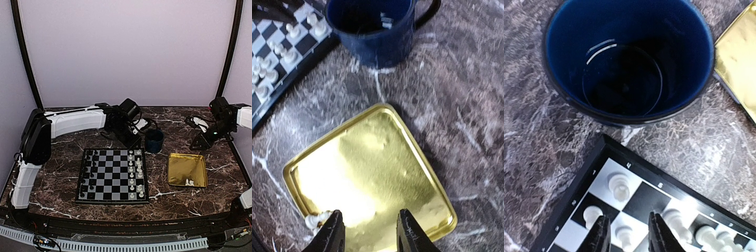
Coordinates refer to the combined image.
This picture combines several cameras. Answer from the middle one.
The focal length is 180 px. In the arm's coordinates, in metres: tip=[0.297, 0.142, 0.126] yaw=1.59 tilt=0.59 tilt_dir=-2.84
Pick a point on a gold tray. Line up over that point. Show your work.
Gold tray: pixel (380, 173)
Spot straight below the gripper: (389, 181)
Error right in the picture ≈ -0.010 m
Error up in the picture ≈ 0.010 m
Picture right, in the arm's axes = (cos(yaw), sin(yaw)) = (cos(1.59), sin(1.59)) = (-0.019, 1.000)
Picture up, in the arm's axes = (-sin(yaw), cos(yaw)) = (-1.000, -0.019)
Move = error right × picture right + error up × picture up = -0.010 × (-0.019, 1.000) + 0.010 × (-1.000, -0.019) = (-0.010, -0.010) m
Goal = tip + move = (0.297, 0.142) + (-0.010, -0.010) = (0.287, 0.132) m
Length of the move = √((-0.010)² + (-0.010)²) = 0.014 m
Lined up before moving (within 0.02 m)? 0.014 < 0.02, so yes
